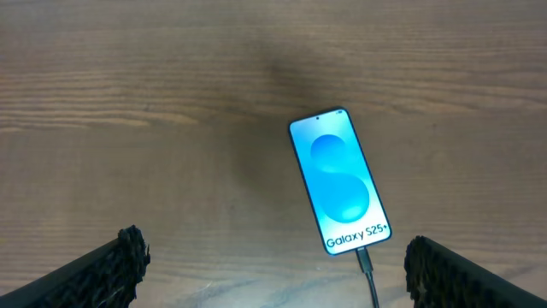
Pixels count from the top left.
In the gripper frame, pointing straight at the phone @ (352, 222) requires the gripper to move down.
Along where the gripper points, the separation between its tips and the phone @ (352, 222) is 16.8 centimetres.
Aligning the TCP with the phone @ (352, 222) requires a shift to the right.
